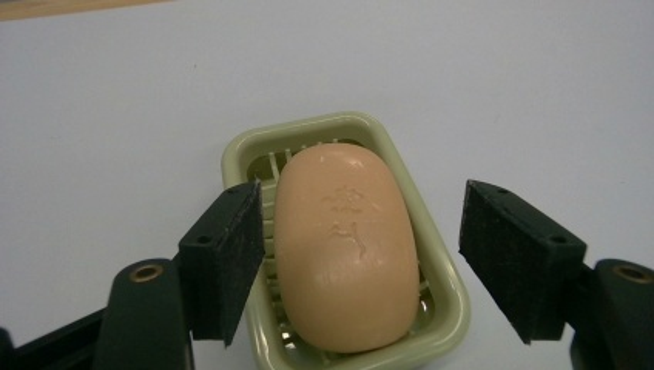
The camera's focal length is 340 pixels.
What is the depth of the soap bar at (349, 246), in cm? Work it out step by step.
Physical size ≈ 5.3 cm
Opposite edges: (275, 256), (413, 239)
Size in pixels = √((413 - 275)² + (256 - 239)²) = 139 px
Depth = focal length · physical size / size in pixels = 340 · 5.3 / 139 = 13.0 cm
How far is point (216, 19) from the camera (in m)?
0.270
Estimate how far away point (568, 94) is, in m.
0.238
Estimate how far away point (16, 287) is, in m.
0.153
